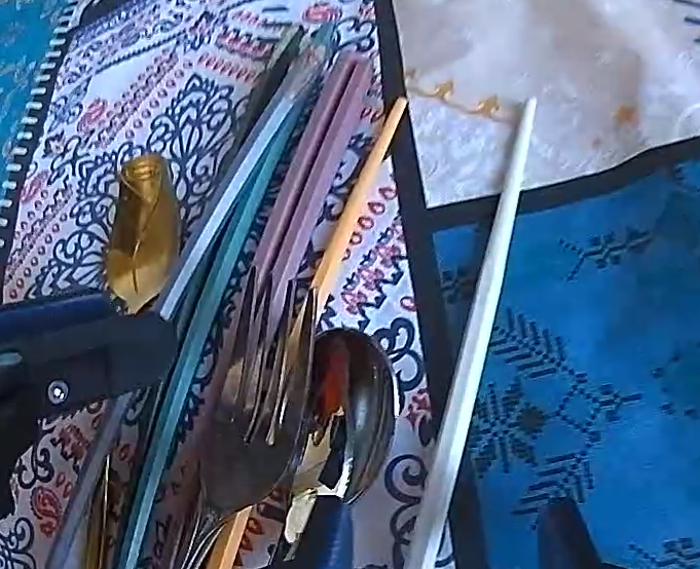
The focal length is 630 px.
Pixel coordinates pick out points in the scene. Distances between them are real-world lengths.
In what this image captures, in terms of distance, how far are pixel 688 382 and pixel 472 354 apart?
5.1 cm

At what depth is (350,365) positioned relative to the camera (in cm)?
14.2

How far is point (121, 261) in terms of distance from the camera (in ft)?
0.638

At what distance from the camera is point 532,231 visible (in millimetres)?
156

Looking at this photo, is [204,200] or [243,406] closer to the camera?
[243,406]

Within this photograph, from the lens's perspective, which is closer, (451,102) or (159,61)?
(451,102)

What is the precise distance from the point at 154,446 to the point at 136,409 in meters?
0.021

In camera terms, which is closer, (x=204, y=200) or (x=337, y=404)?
(x=337, y=404)

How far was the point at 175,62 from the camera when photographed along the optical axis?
0.249m

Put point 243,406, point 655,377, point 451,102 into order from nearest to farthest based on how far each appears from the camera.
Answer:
1. point 655,377
2. point 243,406
3. point 451,102

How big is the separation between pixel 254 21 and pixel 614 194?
0.539ft

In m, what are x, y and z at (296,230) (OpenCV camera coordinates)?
(-0.015, -0.015, 0.173)

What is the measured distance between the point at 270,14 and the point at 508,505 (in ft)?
0.672

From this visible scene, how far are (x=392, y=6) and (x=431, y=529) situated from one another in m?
0.175

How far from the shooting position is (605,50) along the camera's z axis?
17.0 cm

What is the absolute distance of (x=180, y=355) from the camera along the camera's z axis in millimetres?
172

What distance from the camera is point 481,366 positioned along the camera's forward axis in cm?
14.6

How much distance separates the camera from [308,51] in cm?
20.5

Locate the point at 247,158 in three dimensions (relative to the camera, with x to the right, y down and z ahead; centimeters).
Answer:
(-3.1, -3.8, 18.6)

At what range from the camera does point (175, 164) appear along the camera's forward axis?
22.0 centimetres

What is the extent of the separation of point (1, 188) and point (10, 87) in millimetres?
86

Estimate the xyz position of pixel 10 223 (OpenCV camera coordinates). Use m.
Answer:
(-0.150, -0.030, 0.251)

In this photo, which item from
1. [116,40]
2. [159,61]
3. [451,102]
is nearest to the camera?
[451,102]
